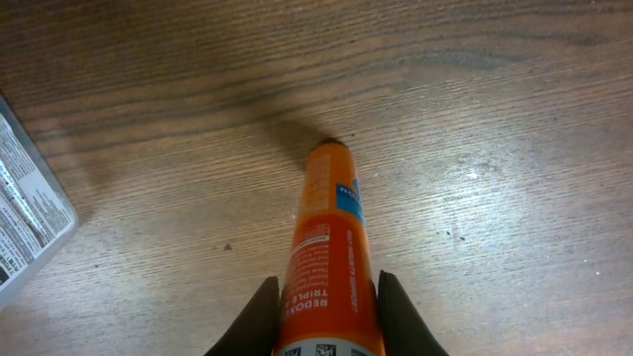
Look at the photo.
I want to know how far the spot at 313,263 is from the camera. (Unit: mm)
It's roughly 87mm from the lens.
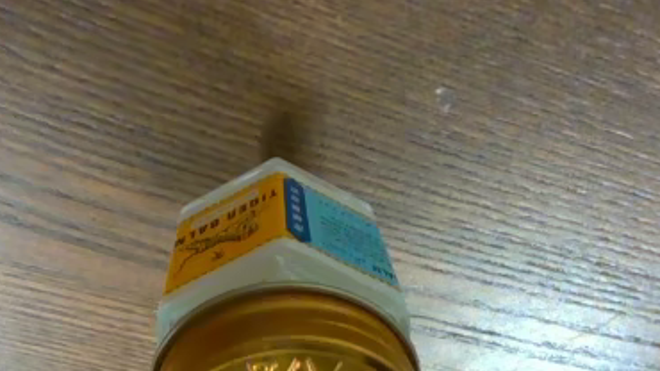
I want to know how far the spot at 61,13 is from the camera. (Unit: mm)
It's roughly 118mm from the lens.
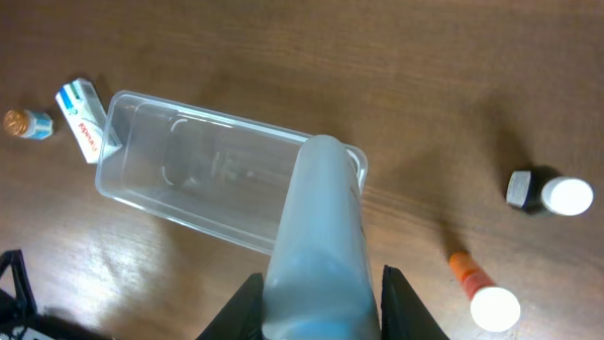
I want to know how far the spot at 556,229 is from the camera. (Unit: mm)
It's roughly 362mm from the lens.
